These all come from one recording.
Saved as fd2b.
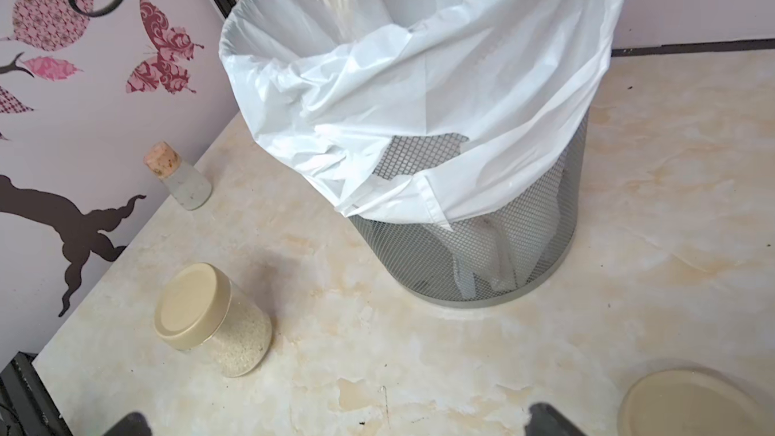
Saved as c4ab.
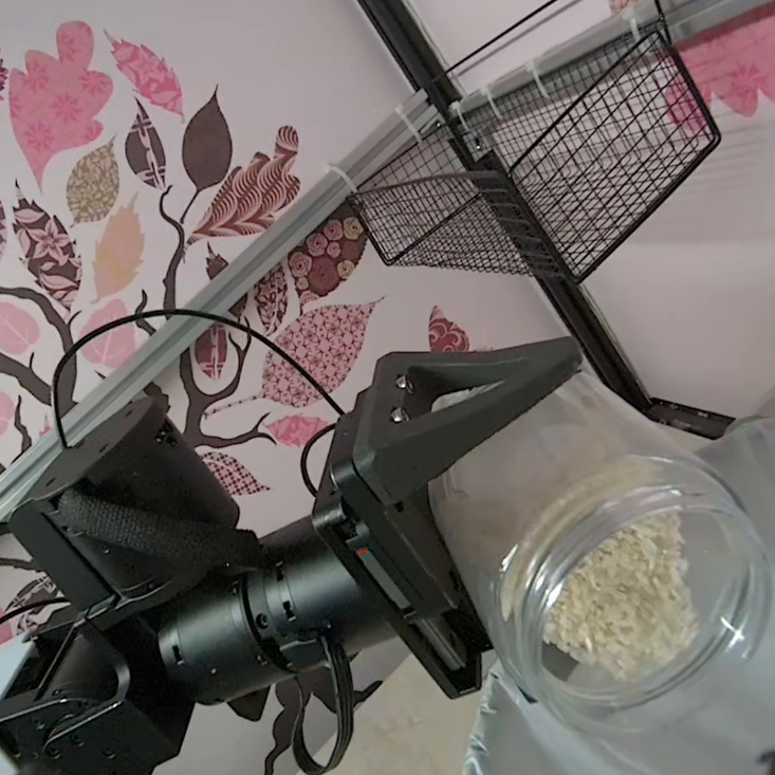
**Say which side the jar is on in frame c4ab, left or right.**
Right

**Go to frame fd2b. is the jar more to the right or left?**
Left

